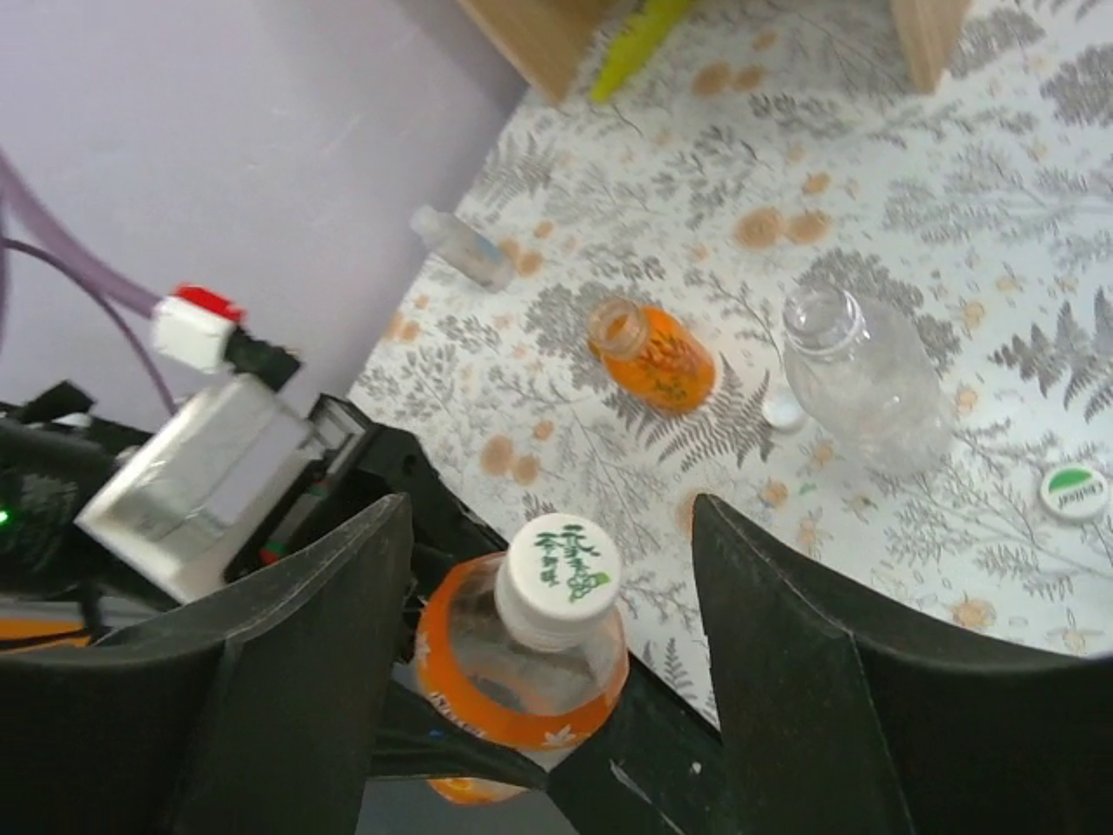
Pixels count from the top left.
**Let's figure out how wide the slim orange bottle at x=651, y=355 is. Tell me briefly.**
Best guess: 6.0 cm.

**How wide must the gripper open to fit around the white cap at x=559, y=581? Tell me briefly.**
Something like 2.9 cm.

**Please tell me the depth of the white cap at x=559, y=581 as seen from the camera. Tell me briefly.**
Close to 16.9 cm.

